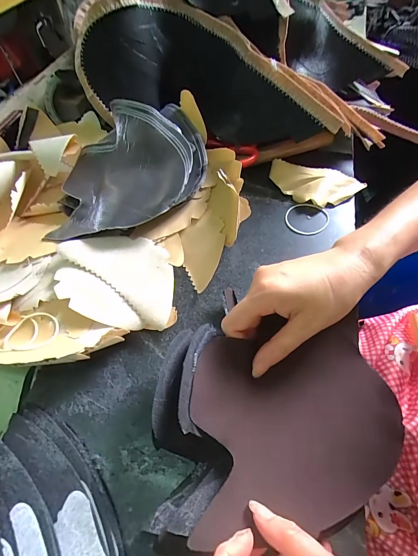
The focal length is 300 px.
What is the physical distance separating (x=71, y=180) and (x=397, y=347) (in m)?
0.451

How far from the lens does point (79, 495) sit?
0.224m

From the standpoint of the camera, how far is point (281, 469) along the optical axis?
0.714ft

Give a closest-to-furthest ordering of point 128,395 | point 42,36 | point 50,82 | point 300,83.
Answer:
point 128,395 < point 300,83 < point 50,82 < point 42,36

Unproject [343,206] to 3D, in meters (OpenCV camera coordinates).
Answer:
(0.179, -0.095, 0.396)

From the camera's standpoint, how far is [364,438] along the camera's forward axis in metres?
0.228

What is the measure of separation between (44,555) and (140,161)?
1.233 ft

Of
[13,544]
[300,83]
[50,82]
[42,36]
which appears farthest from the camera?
[42,36]

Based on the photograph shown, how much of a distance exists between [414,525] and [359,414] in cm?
17.4

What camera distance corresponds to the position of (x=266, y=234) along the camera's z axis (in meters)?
0.373

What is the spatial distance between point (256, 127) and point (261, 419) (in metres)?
0.372

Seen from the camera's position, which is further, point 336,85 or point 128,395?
point 336,85

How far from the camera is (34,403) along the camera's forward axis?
27.2 cm

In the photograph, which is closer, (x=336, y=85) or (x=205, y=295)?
(x=205, y=295)

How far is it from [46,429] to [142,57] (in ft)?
1.522

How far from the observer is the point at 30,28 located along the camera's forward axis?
1256mm

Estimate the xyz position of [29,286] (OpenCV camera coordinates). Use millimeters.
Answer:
(-194, 9, 322)

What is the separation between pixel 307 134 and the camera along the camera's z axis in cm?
38.4

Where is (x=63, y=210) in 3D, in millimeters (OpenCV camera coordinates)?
(-187, -86, 382)

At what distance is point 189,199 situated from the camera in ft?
1.215

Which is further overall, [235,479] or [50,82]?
[50,82]

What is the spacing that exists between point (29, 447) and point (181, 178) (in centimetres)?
29.8

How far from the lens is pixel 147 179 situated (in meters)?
0.357
